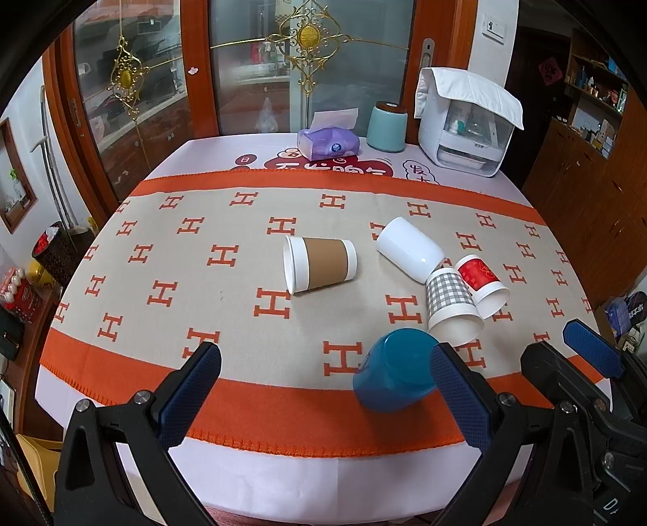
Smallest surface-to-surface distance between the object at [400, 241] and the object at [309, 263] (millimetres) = 50
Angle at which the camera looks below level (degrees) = 49
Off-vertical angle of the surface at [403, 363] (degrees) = 86
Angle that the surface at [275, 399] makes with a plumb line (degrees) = 90
